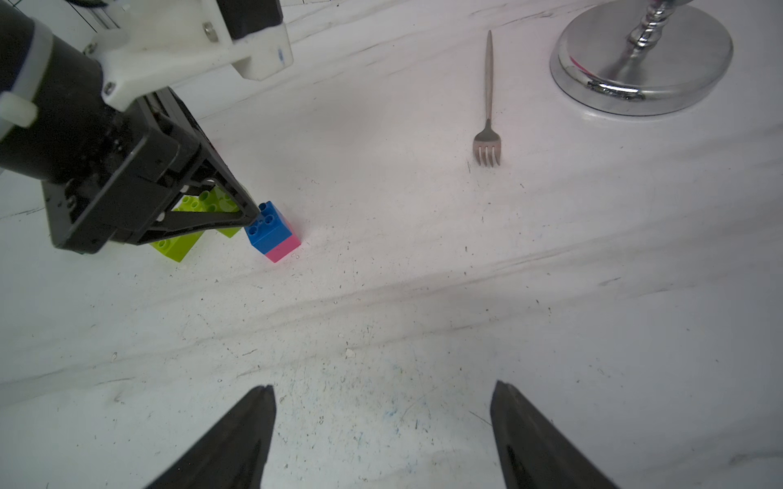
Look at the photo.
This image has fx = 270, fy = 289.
**Question:** Would tapping the blue brick at (267,231) from the right move it closer to the middle of the image?
**Answer:** no

**Question:** If you swept your gaze across the photo from one side edge to the other, which edge, left or right, should you start from to reach the blue brick at (267,231) as early as possible?
**Answer:** left

